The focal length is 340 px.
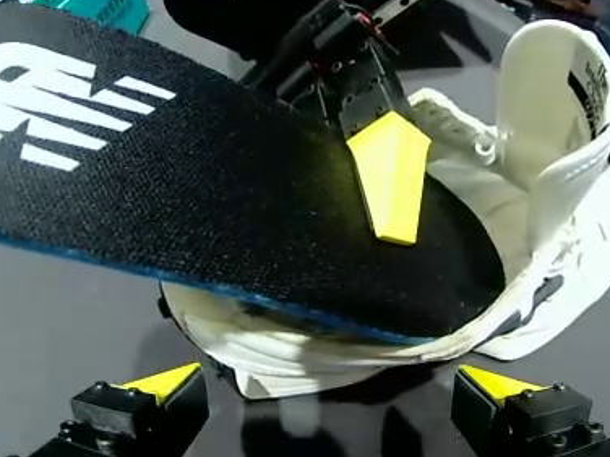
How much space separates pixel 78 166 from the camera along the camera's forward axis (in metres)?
0.055

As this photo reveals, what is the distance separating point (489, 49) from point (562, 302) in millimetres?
341

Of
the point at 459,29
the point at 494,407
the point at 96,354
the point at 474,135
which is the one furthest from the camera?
the point at 459,29

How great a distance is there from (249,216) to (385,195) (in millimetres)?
43

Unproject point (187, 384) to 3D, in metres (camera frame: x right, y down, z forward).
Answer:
(-0.036, 0.045, 0.090)

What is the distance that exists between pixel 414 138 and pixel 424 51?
307mm

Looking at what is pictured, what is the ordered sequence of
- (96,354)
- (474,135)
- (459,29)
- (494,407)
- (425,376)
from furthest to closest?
(459,29), (96,354), (425,376), (474,135), (494,407)

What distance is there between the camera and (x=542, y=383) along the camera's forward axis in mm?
157

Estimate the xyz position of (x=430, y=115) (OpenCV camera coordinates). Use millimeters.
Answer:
(46, -43, 119)

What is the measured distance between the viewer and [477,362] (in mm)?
172

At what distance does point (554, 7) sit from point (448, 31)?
3454 mm

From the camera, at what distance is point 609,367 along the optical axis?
0.150 metres

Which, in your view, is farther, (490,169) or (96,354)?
(96,354)

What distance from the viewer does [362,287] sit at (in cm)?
8.9

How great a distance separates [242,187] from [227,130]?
0.016m

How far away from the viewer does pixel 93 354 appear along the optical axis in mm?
197

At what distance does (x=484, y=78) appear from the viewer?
1.003ft

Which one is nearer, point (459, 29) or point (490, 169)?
point (490, 169)

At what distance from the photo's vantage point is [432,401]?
0.542 ft

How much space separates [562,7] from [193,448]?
3.959 meters

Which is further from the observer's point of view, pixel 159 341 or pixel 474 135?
pixel 159 341

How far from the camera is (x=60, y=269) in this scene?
23.4cm

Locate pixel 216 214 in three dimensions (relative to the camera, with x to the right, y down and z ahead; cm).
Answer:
(-1.9, -0.3, 7.2)
